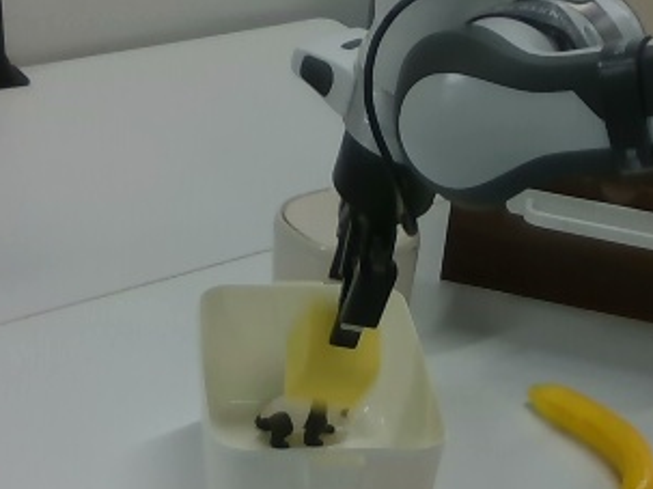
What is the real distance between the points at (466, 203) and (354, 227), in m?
0.20
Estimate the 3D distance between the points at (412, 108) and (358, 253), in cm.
22.2
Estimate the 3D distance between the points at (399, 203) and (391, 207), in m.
0.007
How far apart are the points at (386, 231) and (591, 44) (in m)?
0.22
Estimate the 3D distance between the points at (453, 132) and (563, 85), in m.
0.07
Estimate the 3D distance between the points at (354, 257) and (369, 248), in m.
0.03
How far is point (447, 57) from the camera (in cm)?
70.4
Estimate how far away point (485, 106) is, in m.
0.69
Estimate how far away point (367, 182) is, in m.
0.89
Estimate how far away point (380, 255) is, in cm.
90.7
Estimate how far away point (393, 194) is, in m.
0.89
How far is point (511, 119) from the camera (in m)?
0.69
